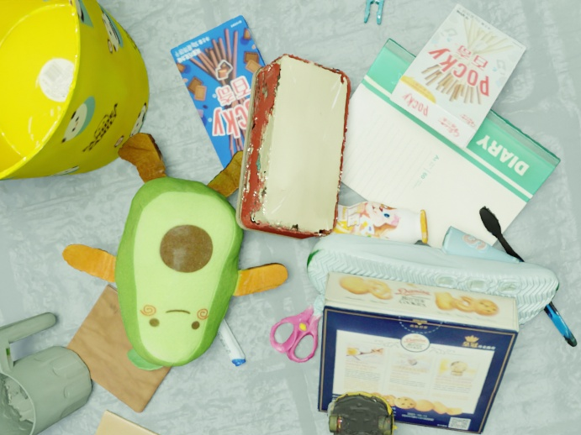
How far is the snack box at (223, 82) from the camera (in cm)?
81.3
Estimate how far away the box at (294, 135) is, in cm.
75.6
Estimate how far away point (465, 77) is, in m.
0.730
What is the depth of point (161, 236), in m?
0.747
